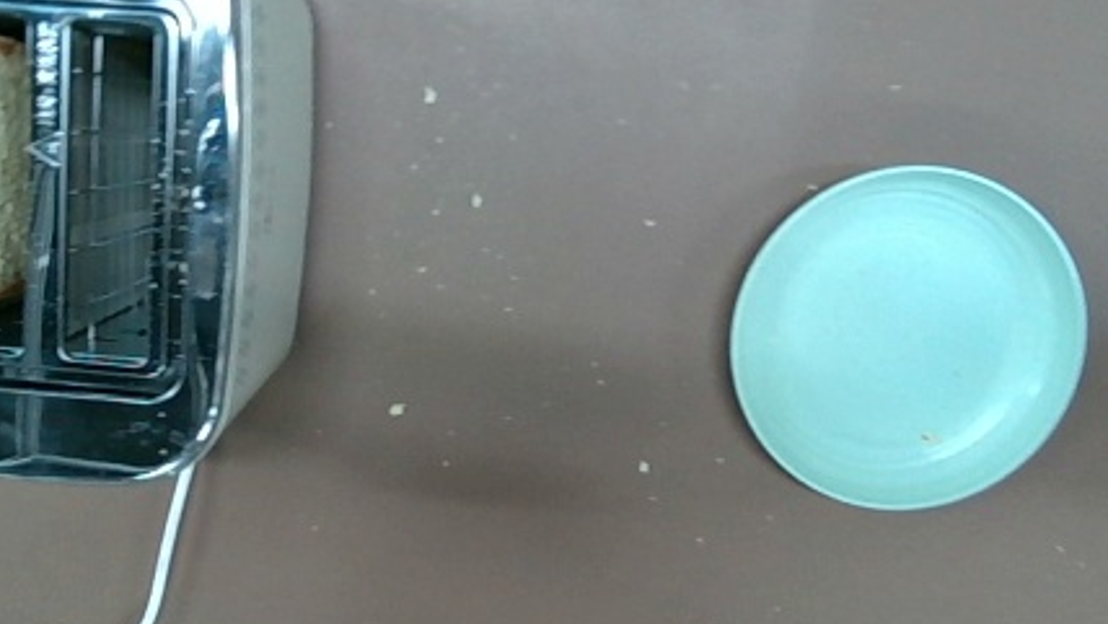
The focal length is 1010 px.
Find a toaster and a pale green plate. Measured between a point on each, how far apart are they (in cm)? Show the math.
Toaster: at (252, 107), depth ~ 40.9 cm
Pale green plate: at (907, 335), depth ~ 57.3 cm
Gap in the image plane ~ 35.7 cm
Depth gap = 57.3 - 40.9 = 16.4 cm
Straight-line distance = sqrt(gap in the image plane**2 + depth gap**2) = sqrt(35.7**2 + 16.4**2) = 39.3 cm
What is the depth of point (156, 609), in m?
0.614
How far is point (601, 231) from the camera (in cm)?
57.7
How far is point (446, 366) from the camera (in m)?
0.591
